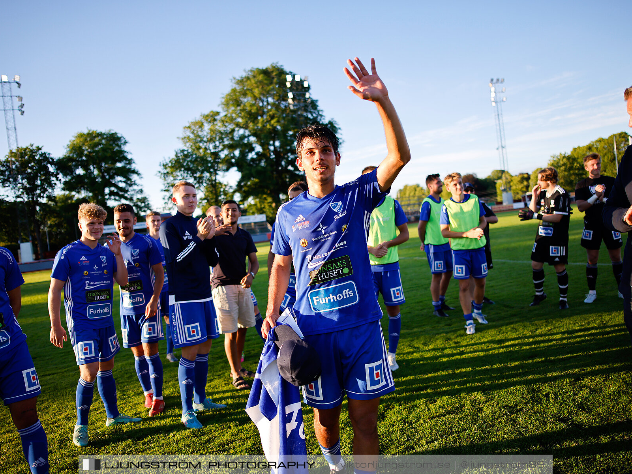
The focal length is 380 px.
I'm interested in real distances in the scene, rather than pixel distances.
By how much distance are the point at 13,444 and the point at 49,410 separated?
0.91 metres

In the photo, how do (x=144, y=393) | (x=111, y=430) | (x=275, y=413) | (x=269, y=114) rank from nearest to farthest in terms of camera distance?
(x=275, y=413) < (x=111, y=430) < (x=144, y=393) < (x=269, y=114)

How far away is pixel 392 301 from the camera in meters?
4.94

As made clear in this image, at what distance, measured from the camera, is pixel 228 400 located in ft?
15.3

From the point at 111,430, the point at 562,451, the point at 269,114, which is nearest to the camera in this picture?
the point at 562,451

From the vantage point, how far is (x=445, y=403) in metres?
3.88

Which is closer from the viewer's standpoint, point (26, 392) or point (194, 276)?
point (26, 392)

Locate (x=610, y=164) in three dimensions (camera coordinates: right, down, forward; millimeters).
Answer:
(53409, -13138, 69782)

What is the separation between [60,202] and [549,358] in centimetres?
6137

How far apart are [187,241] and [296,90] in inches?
1513

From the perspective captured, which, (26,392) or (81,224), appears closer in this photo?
(26,392)

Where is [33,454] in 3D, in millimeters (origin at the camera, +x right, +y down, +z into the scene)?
(-2238, 1724, 3037)

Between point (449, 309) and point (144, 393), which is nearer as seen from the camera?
point (144, 393)

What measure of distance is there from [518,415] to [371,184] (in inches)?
105

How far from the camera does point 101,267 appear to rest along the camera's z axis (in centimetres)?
419

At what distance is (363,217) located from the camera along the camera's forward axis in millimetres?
2495

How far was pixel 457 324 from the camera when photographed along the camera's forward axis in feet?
22.1

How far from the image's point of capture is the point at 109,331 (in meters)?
4.22

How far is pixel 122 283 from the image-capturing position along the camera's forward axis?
14.6 ft

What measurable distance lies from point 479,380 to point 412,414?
1.07m

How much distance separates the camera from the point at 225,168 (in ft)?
137

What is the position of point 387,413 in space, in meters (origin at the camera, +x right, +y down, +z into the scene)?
(0.72, 1.76, 3.84)

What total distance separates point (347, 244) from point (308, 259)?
10.5 inches
